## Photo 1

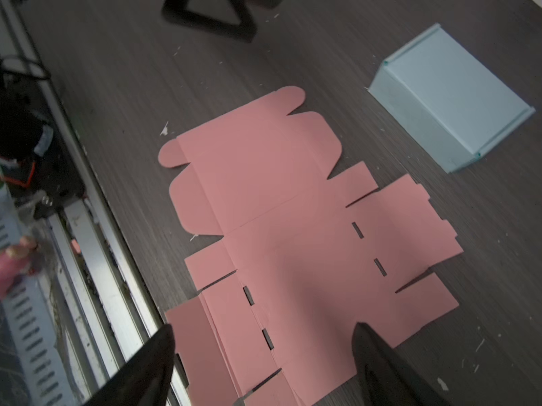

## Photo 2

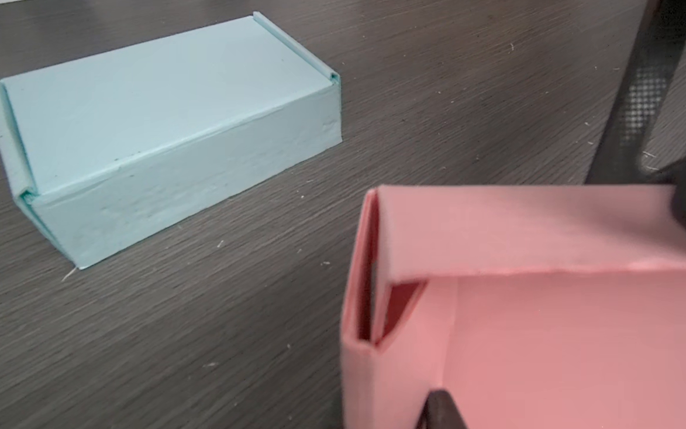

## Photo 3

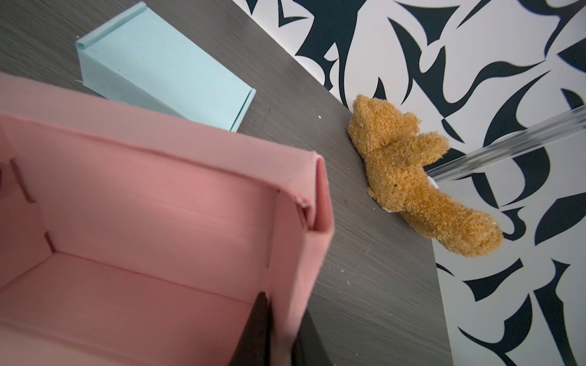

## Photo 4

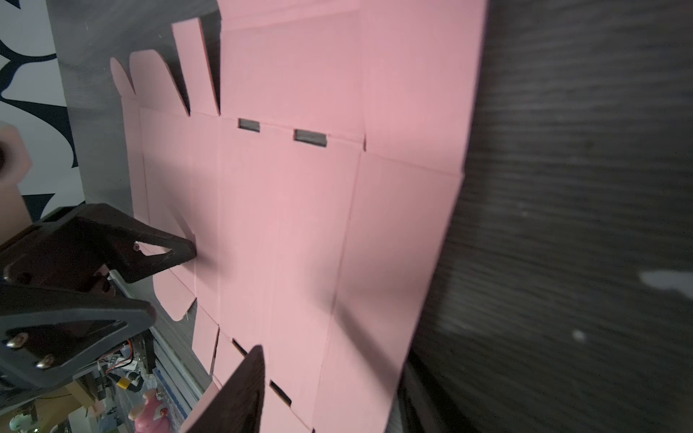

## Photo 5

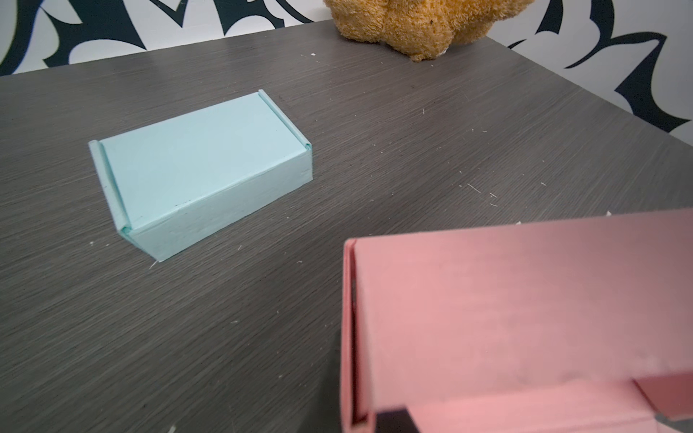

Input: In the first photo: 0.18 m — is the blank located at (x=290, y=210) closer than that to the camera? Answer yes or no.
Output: no
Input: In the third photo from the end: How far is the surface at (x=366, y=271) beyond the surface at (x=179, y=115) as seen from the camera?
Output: 0.124 m
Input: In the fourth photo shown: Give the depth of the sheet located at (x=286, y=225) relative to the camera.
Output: 0.119 m
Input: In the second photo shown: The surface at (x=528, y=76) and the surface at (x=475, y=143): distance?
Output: 0.100 m
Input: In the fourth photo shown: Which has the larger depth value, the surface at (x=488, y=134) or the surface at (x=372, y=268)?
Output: the surface at (x=372, y=268)
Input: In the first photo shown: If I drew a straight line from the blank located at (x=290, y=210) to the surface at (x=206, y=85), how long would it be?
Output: 0.207 m
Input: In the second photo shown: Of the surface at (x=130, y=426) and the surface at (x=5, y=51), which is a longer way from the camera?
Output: the surface at (x=5, y=51)
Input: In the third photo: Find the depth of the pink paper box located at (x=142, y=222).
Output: 0.120 m
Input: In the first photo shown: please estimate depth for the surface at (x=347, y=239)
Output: 0.268 m
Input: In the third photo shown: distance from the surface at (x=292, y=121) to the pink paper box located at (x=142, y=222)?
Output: 0.305 m
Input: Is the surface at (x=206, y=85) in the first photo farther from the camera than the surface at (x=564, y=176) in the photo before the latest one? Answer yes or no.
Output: yes
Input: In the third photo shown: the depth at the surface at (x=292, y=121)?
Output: 0.376 m
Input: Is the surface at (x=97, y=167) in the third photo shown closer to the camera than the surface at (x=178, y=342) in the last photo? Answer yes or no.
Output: yes
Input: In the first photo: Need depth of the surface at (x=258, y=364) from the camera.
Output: 0.231 m
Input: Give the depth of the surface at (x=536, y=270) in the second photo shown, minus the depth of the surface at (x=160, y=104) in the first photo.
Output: -0.250 m
